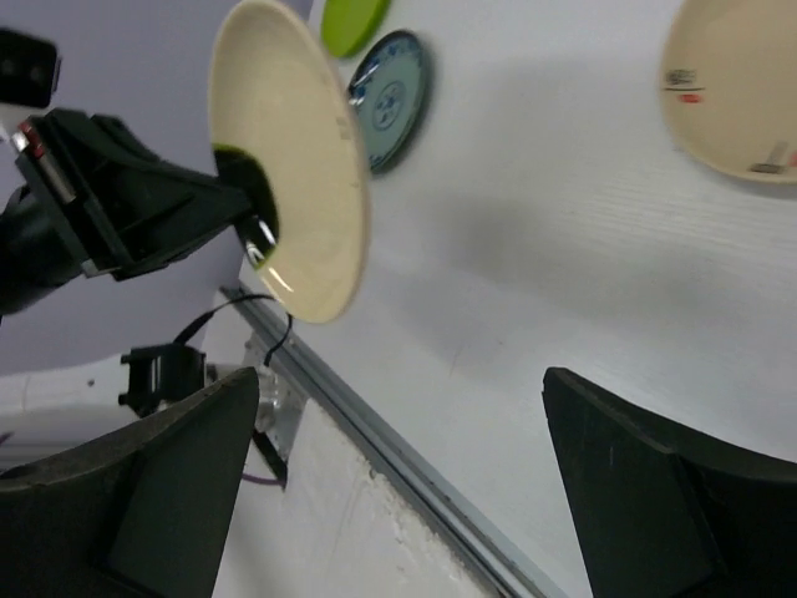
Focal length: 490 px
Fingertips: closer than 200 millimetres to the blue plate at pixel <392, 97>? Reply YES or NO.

NO

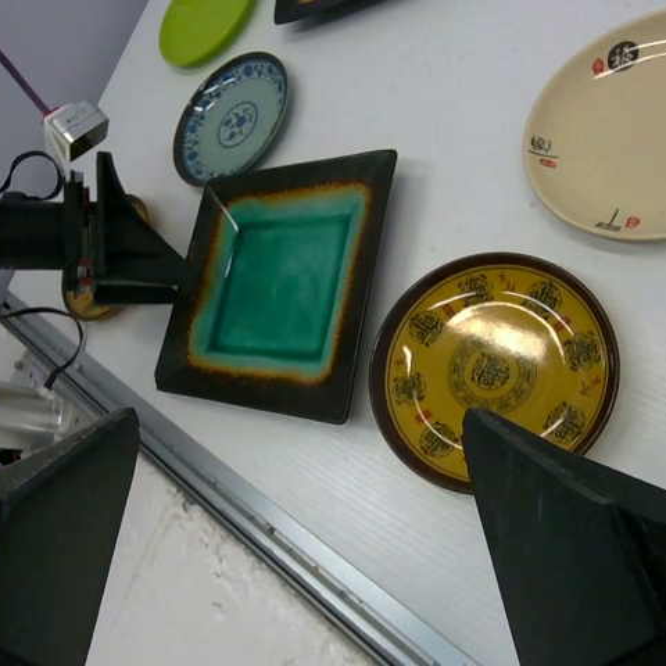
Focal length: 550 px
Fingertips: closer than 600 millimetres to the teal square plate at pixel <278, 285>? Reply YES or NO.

YES

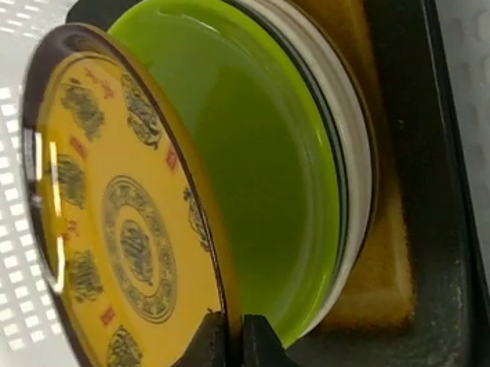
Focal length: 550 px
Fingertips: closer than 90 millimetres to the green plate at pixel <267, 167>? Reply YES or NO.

YES

